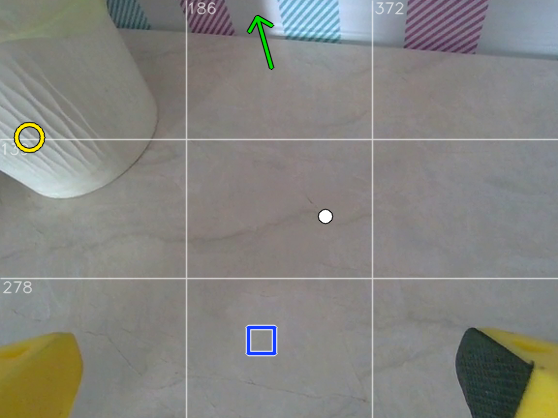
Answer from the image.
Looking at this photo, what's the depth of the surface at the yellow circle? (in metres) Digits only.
0.391
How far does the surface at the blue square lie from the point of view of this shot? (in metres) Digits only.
0.356
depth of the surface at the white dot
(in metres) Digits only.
0.407
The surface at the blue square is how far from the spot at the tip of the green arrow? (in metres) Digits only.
0.459
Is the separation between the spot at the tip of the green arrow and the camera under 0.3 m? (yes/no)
no
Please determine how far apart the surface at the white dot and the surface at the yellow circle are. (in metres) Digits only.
0.327
